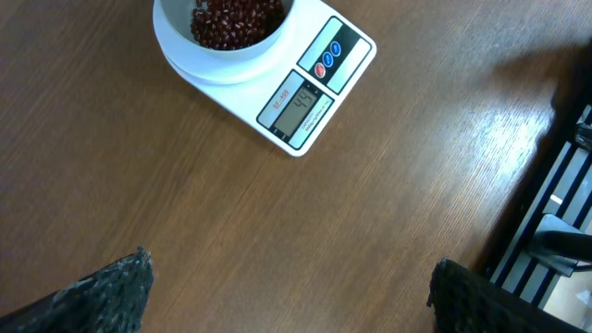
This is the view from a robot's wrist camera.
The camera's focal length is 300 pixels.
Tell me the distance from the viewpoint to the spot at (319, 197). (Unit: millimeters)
Around 326 millimeters.
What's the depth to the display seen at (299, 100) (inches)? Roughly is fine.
I'd estimate 12 inches.
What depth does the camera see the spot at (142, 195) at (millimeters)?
The camera is 325 millimeters from the spot at (142, 195).
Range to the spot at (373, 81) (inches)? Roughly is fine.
Looks like 13 inches.
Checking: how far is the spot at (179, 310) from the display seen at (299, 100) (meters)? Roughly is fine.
I get 0.25 meters.
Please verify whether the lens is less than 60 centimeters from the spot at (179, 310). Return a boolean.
true
